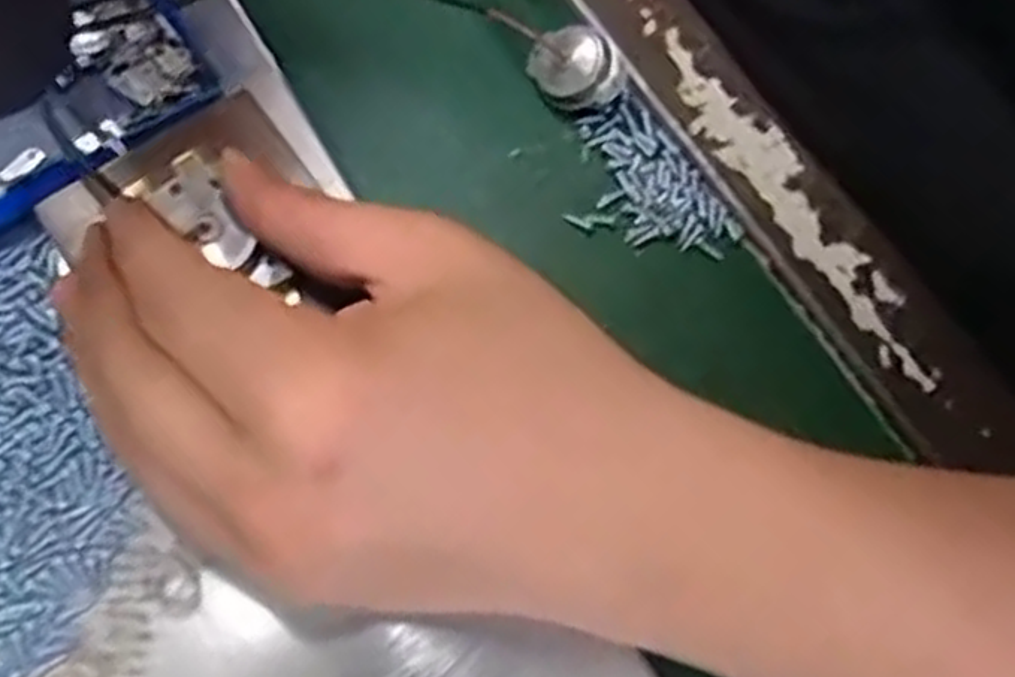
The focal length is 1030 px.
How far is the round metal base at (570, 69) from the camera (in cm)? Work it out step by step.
Edge pixels: (525, 69), (624, 69)
Actual span ~ 3.2 cm
Apparent span = 624 - 525 = 99 px
Distance from the camera = focal length * actual span / apparent span = 1030 * 3.2 / 99 = 33.3 cm
